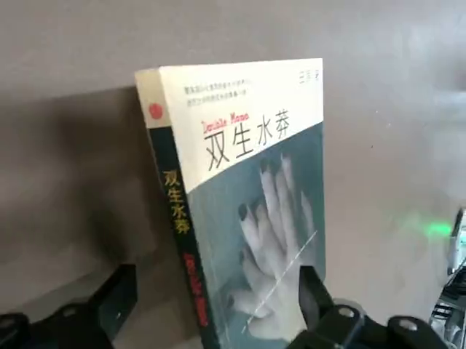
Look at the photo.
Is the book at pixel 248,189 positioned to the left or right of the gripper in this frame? Right, no doubt.
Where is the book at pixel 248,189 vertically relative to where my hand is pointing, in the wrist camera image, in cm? Estimate: 4 cm up.
